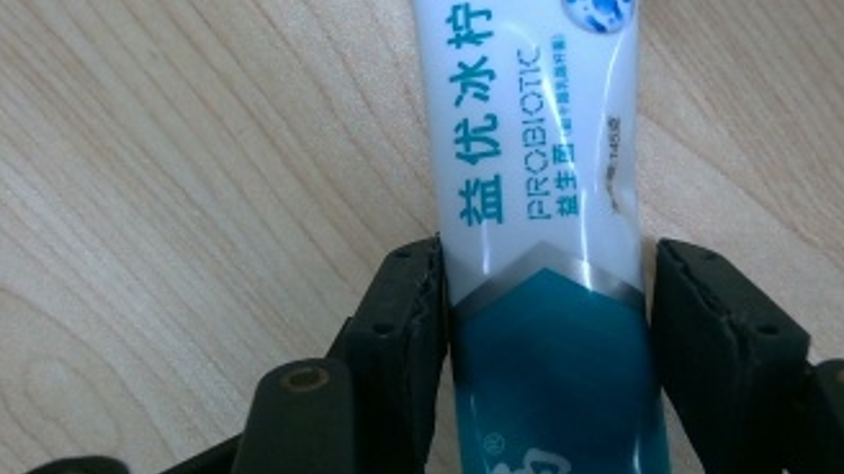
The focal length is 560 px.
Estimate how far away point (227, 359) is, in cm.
11.1
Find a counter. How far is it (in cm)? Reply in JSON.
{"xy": [153, 171], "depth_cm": 11.0}
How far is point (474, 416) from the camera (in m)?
0.079
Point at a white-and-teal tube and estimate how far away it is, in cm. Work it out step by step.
Location: (544, 258)
Endpoints: (443, 252), (638, 241)
Size in pixels = sqrt((638 - 443)**2 + (252 - 241)**2) = 195 px
Real size ~ 2.8 cm
Distance from the camera = focal length * real size / size in pixels = 560 * 2.8 / 195 = 8.0 cm
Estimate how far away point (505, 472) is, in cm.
7.8
